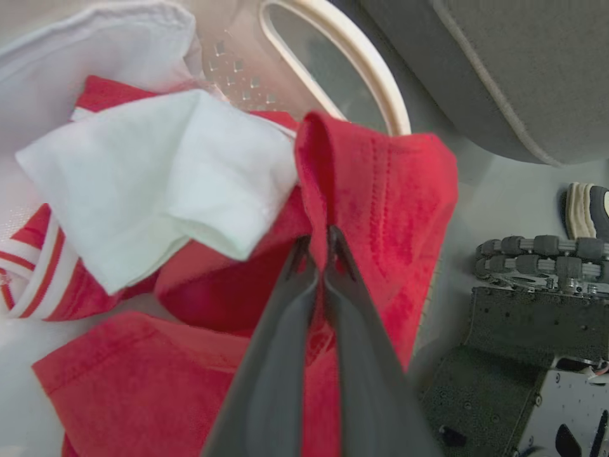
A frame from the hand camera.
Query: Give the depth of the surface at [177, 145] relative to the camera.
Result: 105 mm
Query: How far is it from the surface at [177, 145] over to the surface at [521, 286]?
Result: 403 mm
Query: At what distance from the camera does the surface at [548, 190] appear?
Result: 543 mm
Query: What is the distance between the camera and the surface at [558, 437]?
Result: 257 mm
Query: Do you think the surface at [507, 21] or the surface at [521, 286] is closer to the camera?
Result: The surface at [507, 21]
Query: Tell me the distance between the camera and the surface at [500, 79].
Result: 261 mm
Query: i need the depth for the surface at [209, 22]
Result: 153 mm
